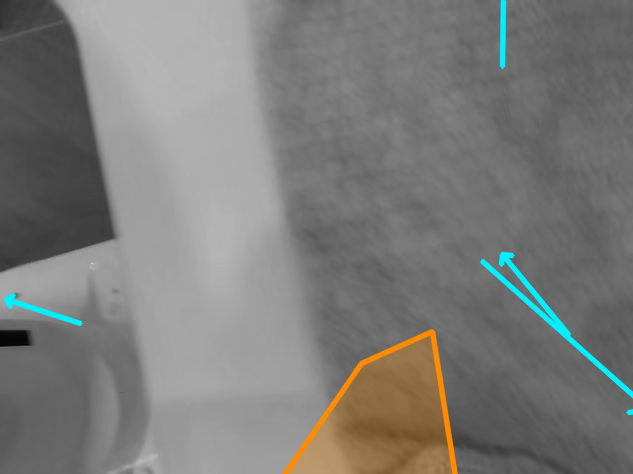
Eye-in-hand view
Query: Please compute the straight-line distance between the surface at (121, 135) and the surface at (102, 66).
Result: Somewhere around 35 millimetres.
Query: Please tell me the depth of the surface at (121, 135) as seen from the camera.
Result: I'd say 276 millimetres.
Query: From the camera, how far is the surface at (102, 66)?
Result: Around 282 millimetres.
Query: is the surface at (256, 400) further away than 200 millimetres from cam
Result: yep
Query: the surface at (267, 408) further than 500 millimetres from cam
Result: nope
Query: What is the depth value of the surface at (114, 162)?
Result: Depth: 274 millimetres.
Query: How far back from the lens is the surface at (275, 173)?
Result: Close to 264 millimetres.
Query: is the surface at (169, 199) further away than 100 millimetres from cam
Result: yep
